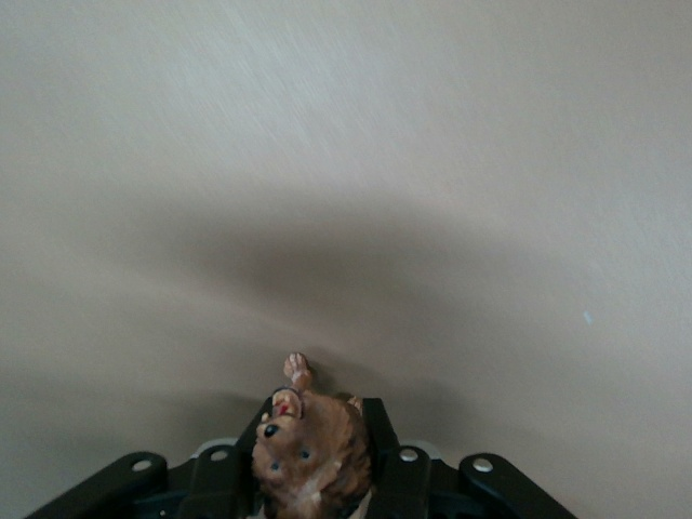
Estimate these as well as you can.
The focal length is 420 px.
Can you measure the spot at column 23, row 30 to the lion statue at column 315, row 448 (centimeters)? 16.2 cm.
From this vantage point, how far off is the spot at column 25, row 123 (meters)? 0.144 m.
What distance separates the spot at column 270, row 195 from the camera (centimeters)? 15.5 cm.
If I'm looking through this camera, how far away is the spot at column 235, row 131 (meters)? 0.149 m.
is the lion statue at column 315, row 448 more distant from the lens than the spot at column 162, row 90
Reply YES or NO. NO.
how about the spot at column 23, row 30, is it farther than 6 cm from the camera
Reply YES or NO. YES.
